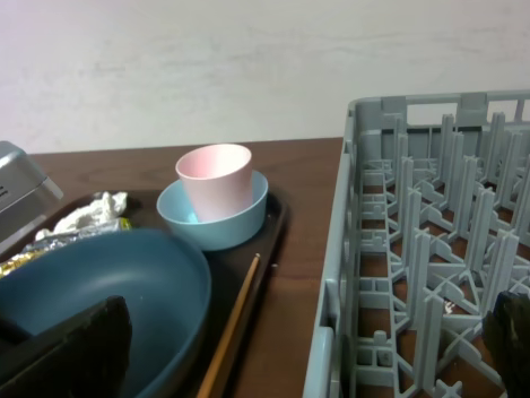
Side of the pink cup the gripper is on (as seen in the image): right
Horizontally, the gripper falls on this side of the light blue bowl at 219,234 in the photo: right
